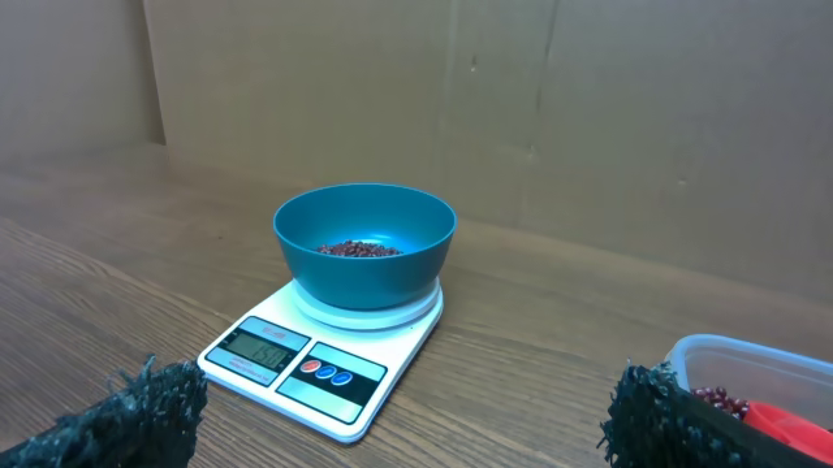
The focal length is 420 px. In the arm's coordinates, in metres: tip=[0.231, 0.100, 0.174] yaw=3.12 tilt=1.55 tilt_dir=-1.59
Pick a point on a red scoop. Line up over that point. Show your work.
Red scoop: at (788, 428)
Going straight down, the gripper lands: below the image
Offset right in the image ≈ 0.241 m
Offset up in the image ≈ 0.114 m
Image right, in the arm's axes = (cos(yaw), sin(yaw)) = (cos(3.12), sin(3.12)) = (-1.000, 0.022)
Image up, in the arm's axes = (-sin(yaw), cos(yaw)) = (-0.022, -1.000)
Move = offset right × image right + offset up × image up = 0.241 × (-1.000, 0.022) + 0.114 × (-0.022, -1.000) = (-0.244, -0.109) m
New position = tip + move = (0.231, 0.100) + (-0.244, -0.109) = (-0.013, -0.009) m
Length of the move = √((-0.244)² + (-0.109)²) = 0.267 m
Already lined up (within 0.02 m)? 0.267 ≥ 0.02, so no
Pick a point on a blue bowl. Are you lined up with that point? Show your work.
Blue bowl: at (392, 215)
Going straight down, the gripper lands: below the image
Offset right in the image ≈ -0.021 m
Offset up in the image ≈ 0.358 m
Image right, in the arm's axes = (cos(yaw), sin(yaw)) = (cos(3.12), sin(3.12)) = (-1.000, 0.022)
Image up, in the arm's axes = (-sin(yaw), cos(yaw)) = (-0.022, -1.000)
Move = offset right × image right + offset up × image up = -0.021 × (-1.000, 0.022) + 0.358 × (-0.022, -1.000) = (0.013, -0.358) m
New position = tip + move = (0.231, 0.100) + (0.013, -0.358) = (0.244, -0.258) m
Length of the move = √(0.013² + (-0.358)²) = 0.358 m
Lined up (within 0.02 m)? 0.358 ≥ 0.02, so no
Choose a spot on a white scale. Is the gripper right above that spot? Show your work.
White scale: at (310, 356)
Going straight down, the gripper lands: below the image
Offset right in the image ≈ -0.075 m
Offset up in the image ≈ 0.189 m
Image right, in the arm's axes = (cos(yaw), sin(yaw)) = (cos(3.12), sin(3.12)) = (-1.000, 0.022)
Image up, in the arm's axes = (-sin(yaw), cos(yaw)) = (-0.022, -1.000)
Move = offset right × image right + offset up × image up = -0.075 × (-1.000, 0.022) + 0.189 × (-0.022, -1.000) = (0.071, -0.191) m
New position = tip + move = (0.231, 0.100) + (0.071, -0.191) = (0.302, -0.091) m
Length of the move = √(0.071² + (-0.191)²) = 0.204 m
Lined up (within 0.02 m)? 0.204 ≥ 0.02, so no
